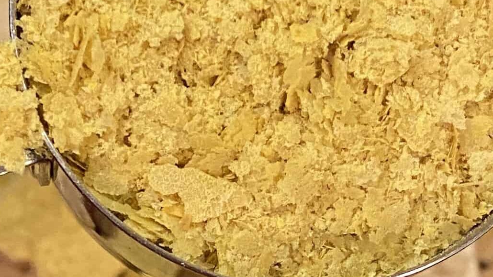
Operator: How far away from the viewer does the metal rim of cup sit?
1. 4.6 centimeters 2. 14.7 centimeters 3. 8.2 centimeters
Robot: 2.
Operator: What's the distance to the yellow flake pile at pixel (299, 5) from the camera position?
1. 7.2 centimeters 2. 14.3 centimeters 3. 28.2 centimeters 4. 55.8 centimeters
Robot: 2.
